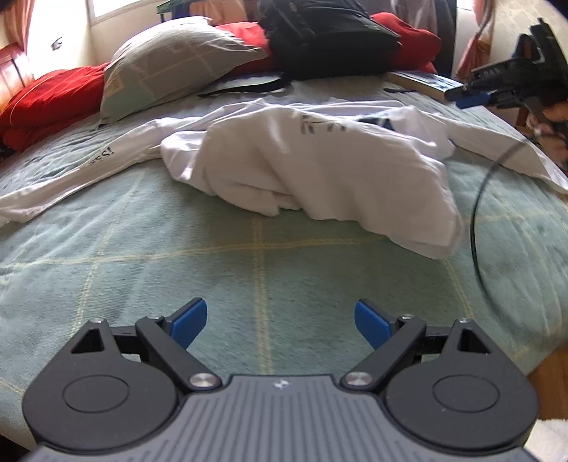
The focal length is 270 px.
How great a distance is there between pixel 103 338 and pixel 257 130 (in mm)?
202

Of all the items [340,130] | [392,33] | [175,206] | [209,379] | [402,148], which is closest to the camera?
[209,379]

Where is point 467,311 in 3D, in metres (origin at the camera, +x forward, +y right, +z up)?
(0.163, 0.144, -0.055)

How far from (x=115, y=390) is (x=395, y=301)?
0.584 feet

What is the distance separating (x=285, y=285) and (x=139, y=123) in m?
0.496

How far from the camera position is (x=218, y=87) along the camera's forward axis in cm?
54.2

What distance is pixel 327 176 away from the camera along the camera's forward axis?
8.62 inches

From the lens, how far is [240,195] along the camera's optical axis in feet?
0.772

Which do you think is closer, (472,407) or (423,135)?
(472,407)

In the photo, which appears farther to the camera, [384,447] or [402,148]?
[402,148]

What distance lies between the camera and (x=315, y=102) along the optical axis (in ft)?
1.488

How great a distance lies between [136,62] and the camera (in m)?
0.496

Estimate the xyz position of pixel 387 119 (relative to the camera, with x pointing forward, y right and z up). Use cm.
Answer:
(23.9, 11.0, 12.5)

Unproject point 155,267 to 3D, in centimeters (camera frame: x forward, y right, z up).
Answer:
(20.4, -10.5, -2.2)

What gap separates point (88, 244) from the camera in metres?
0.224

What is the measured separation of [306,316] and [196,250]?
10.6cm

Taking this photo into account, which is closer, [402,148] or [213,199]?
[402,148]

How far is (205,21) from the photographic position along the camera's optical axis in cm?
78.8

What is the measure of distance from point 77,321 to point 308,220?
0.222 m

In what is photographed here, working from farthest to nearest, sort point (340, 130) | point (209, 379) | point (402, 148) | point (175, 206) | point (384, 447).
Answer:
1. point (175, 206)
2. point (340, 130)
3. point (402, 148)
4. point (209, 379)
5. point (384, 447)

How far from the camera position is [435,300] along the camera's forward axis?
0.566ft

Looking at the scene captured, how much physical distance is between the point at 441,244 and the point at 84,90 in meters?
0.937

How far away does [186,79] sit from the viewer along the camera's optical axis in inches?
20.69
